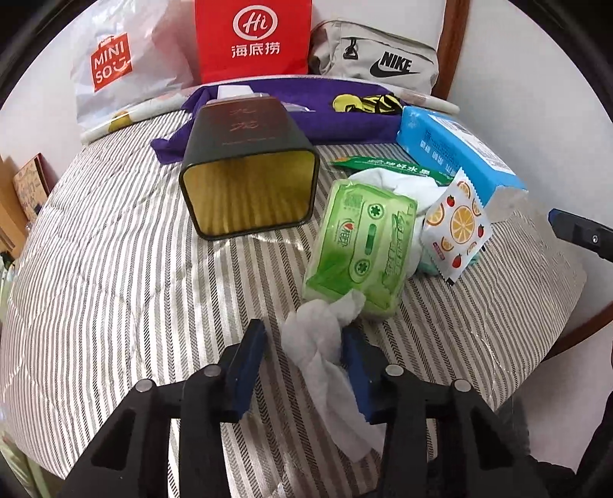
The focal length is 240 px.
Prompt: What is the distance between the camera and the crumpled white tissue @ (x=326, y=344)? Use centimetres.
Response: 10.3 cm

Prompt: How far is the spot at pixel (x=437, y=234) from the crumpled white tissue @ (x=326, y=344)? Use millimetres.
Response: 101 mm

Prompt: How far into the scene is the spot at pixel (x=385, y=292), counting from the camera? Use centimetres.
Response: 11.4 cm

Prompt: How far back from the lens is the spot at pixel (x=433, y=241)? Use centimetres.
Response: 13.8 cm

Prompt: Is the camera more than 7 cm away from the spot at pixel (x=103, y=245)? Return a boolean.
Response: true

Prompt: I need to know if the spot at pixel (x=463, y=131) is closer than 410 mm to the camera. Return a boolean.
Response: true

